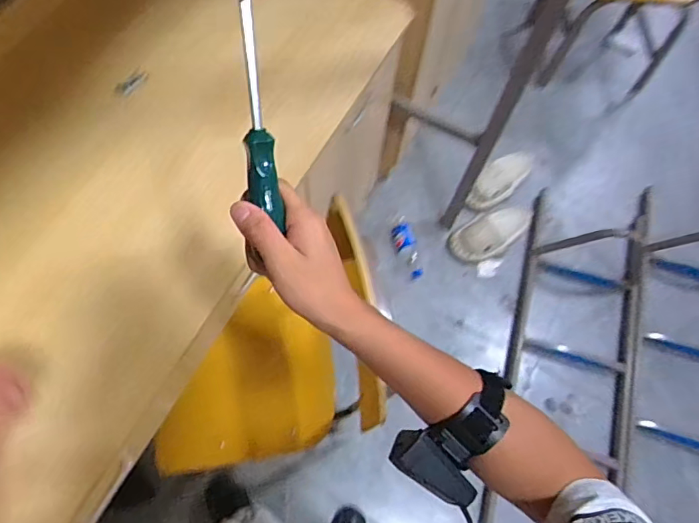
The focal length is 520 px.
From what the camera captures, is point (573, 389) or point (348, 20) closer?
point (348, 20)

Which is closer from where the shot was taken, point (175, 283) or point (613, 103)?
point (175, 283)

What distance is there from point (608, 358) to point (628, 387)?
0.093 m

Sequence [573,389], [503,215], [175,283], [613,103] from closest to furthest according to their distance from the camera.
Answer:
1. [175,283]
2. [573,389]
3. [503,215]
4. [613,103]

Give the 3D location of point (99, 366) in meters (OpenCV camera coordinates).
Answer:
(-0.331, 0.139, 0.685)

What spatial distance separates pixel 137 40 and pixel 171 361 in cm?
57.4

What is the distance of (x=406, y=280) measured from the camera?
1552 millimetres

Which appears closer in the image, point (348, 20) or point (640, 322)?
point (348, 20)

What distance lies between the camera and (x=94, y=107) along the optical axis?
0.883 meters

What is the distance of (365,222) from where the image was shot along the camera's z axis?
1.593 metres

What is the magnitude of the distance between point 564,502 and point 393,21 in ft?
2.798

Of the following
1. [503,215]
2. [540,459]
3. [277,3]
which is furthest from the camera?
[503,215]

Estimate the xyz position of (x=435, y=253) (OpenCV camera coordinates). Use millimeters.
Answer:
(260, -23, 1562)

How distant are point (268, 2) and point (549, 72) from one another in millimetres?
1041

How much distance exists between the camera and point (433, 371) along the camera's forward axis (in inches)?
15.84

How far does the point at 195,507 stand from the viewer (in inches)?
50.53

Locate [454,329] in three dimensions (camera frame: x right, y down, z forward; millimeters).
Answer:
(300, 194, 1474)

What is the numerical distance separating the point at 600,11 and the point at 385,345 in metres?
2.074

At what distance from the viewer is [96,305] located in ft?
2.457

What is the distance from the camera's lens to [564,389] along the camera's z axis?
1.413 m

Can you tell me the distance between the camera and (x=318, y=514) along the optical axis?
1.329 m

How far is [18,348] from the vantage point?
72.0 centimetres

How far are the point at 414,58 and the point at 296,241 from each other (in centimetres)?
92.7
